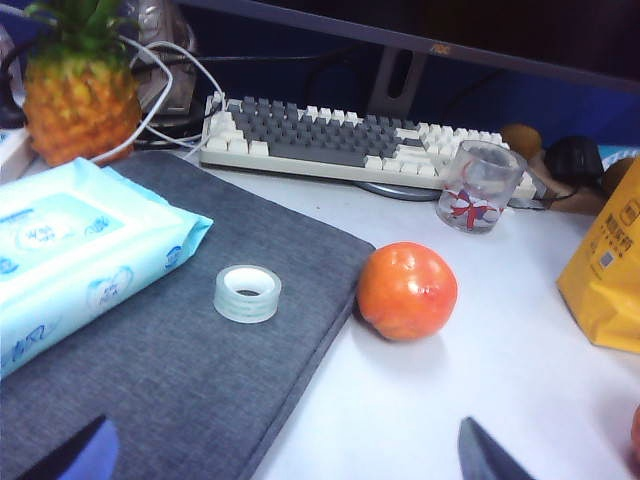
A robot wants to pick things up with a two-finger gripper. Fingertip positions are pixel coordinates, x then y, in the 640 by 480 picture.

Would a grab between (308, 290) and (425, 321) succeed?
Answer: No

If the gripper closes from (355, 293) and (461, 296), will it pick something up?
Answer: Yes

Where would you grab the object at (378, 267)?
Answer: [[354, 286], [459, 301]]

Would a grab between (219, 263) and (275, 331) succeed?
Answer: Yes

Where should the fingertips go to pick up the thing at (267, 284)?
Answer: [[199, 290], [292, 302]]

